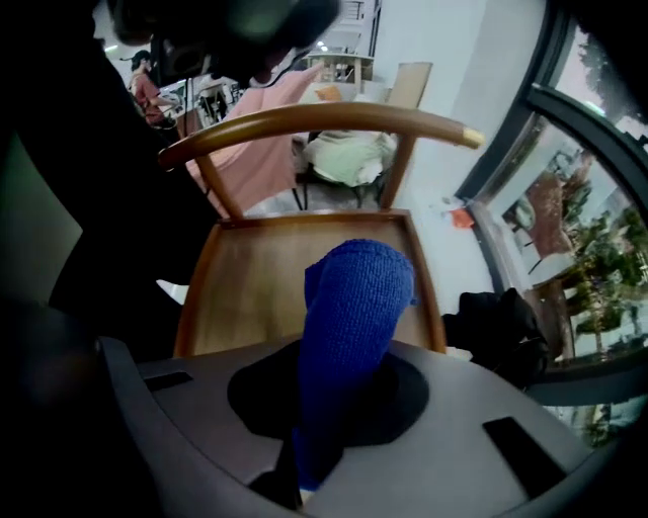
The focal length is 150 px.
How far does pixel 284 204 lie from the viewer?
3.569 feet

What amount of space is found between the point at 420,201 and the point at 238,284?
0.788 metres

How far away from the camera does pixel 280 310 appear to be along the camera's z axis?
0.516 feet

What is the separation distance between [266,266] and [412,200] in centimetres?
75.9

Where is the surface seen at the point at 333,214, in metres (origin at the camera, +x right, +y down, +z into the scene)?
(0.005, -0.057, 0.200)

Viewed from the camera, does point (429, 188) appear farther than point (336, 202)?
No

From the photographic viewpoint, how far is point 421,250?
0.169 m

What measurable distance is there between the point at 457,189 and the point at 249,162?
990 millimetres

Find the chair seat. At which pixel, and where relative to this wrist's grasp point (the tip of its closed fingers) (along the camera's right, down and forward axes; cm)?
(253, 272), offset (-8.8, -3.4, 7.2)

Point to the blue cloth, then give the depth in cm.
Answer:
(354, 314), 6.2 cm

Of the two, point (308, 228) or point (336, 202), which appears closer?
point (308, 228)

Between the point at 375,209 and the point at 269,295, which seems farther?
the point at 375,209

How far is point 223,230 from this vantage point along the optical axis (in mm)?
208

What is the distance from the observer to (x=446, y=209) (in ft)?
2.041

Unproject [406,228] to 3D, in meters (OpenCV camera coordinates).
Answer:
(0.103, -0.040, 0.191)

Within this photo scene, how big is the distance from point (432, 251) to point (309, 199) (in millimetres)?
924

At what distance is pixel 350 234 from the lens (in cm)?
19.9

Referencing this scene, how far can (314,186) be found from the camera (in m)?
1.195

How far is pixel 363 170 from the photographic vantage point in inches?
23.35
